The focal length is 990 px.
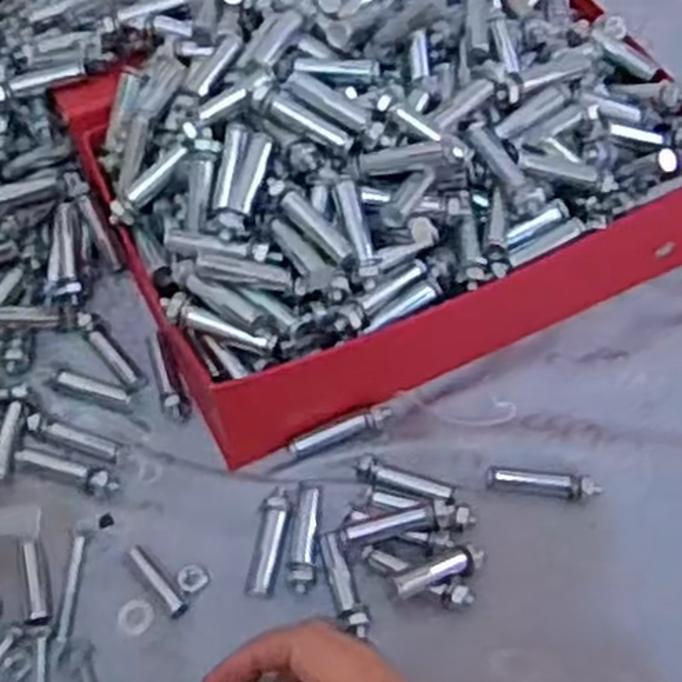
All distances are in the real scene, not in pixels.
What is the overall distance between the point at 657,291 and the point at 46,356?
33.7cm

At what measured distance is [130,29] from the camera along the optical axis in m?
0.572

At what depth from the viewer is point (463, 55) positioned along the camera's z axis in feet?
1.659

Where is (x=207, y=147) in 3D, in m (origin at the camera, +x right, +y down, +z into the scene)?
(-0.061, -0.089, 0.473)

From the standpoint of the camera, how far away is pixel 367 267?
45.4 centimetres

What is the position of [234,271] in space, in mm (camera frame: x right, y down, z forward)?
(-47, -30, 449)

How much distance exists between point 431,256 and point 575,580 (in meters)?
0.169

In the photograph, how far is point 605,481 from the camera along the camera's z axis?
48.3 centimetres

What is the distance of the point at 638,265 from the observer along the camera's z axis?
1.766 ft

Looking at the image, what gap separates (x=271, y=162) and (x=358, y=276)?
0.072 m

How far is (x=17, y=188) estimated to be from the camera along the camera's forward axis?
0.566 metres

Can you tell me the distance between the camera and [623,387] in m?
0.512

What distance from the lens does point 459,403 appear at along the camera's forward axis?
508 millimetres

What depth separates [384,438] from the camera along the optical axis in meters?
0.498

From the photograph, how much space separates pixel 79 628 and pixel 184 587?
0.164 feet

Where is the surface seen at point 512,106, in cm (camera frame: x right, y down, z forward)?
(8.8, -11.7, 50.2)

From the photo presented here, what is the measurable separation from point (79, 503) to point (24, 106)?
231 mm
